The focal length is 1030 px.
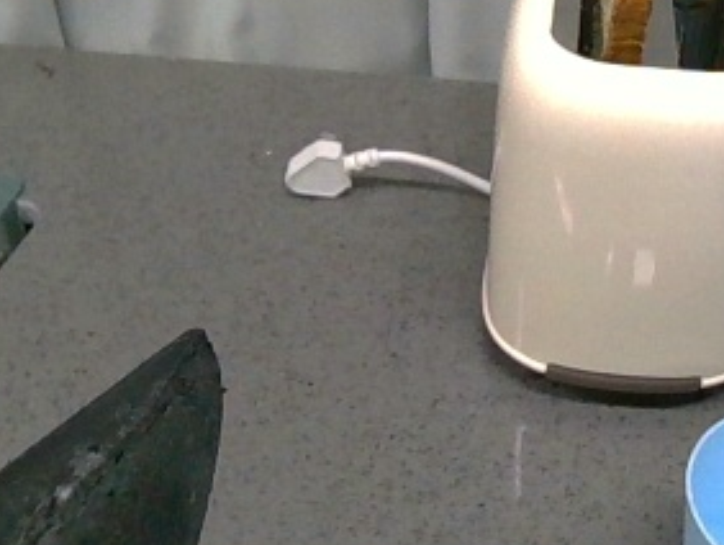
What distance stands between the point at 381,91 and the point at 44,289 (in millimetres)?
265

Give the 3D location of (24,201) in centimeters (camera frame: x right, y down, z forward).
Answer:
(-19.4, -4.3, 63.7)

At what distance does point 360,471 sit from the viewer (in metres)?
0.46

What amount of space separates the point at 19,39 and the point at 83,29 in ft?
0.15

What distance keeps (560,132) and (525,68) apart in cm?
3.2

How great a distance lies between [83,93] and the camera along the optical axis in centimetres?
73.7

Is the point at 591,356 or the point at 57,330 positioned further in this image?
the point at 57,330

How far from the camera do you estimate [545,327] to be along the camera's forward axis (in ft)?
1.50

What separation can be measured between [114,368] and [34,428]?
44 mm

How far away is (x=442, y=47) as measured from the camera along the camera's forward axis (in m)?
0.72

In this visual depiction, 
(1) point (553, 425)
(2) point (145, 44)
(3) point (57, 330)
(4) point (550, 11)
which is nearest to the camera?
(4) point (550, 11)

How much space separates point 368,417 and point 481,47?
0.33 meters

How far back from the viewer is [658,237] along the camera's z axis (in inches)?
16.21

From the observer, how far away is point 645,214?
0.41m

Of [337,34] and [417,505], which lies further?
[337,34]

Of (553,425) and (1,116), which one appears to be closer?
(553,425)

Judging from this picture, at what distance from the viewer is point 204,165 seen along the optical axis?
2.149ft

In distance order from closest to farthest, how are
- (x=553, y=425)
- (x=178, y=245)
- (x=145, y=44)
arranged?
(x=553, y=425) → (x=178, y=245) → (x=145, y=44)

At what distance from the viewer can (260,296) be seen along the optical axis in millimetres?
553

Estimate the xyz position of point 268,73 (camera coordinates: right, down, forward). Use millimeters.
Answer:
(-65, -143, 746)

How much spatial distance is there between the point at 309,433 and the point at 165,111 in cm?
31.2

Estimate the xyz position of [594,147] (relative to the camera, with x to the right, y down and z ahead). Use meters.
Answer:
(0.092, -0.049, 0.397)

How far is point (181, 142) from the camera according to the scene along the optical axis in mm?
678
